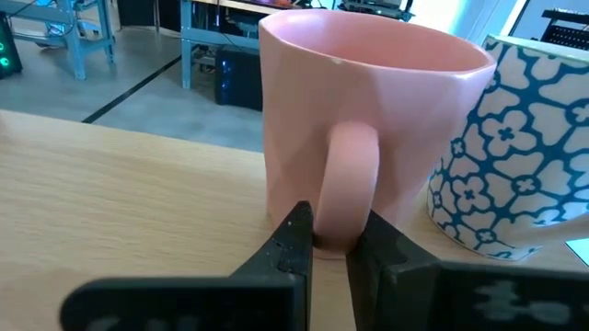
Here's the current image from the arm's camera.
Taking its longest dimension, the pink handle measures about 4 cm.
